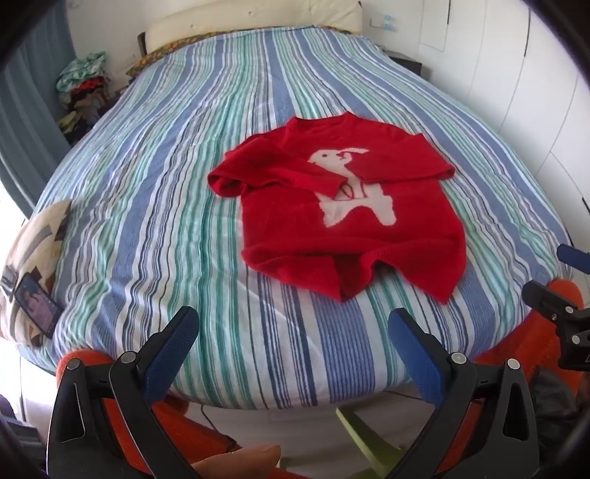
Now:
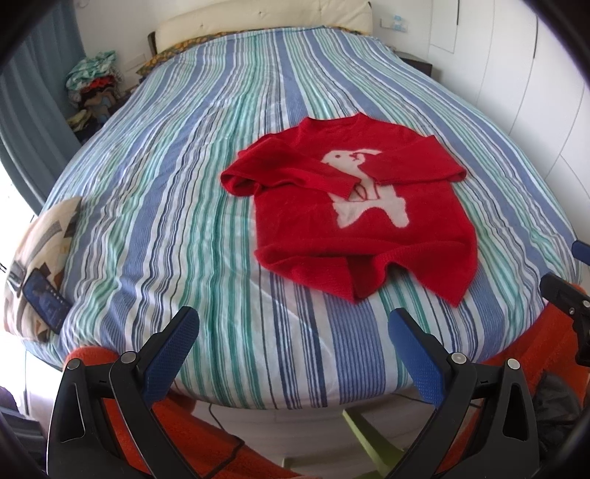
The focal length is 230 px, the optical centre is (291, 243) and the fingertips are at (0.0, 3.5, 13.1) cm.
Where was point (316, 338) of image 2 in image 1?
[304, 337]
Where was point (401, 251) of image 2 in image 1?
[388, 249]
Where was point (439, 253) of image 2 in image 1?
[426, 251]
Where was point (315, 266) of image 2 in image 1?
[302, 265]
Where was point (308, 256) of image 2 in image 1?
[295, 256]
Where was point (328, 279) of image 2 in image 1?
[314, 279]
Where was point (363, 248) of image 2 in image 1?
[349, 246]
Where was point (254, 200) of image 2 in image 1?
[241, 201]
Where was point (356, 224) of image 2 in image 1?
[342, 223]
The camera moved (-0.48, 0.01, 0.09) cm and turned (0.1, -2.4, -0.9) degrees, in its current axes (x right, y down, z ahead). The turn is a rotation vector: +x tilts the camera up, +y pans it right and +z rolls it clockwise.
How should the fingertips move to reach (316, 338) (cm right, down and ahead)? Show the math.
Match in image 1: (304, 337)
Lens distortion: small
Corrected for the turn = (304, 337) rotated by (-0.1, 2.4, 0.9) degrees = (312, 338)
Shift in x = 312 - 316 = -4 px, too small to triangulate
Estimated depth ~ 22.8 cm
Right of the camera ~ 2.7 cm
Down from the camera ~ 10.0 cm
From the fingertips = (right, down, depth) - fingertips = (2.7, 10.0, 22.8) - (0.0, 3.5, 13.1) = (2.7, 6.5, 9.7) cm
Is that point where the fingertips would close? no
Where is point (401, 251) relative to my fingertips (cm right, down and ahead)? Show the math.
Match in image 1: (388, 249)
Lens distortion: small
Corrected for the turn = (388, 249) rotated by (-0.1, 2.4, 0.9) degrees = (399, 251)
Shift in x = 399 - 401 = -2 px, too small to triangulate
Estimated depth ~ 24.4 cm
Right of the camera ~ 12.7 cm
Down from the camera ~ 0.8 cm
From the fingertips = (right, down, depth) - fingertips = (12.7, 0.8, 24.4) - (0.0, 3.5, 13.1) = (12.7, -2.7, 11.3) cm
Is that point where the fingertips would close? no
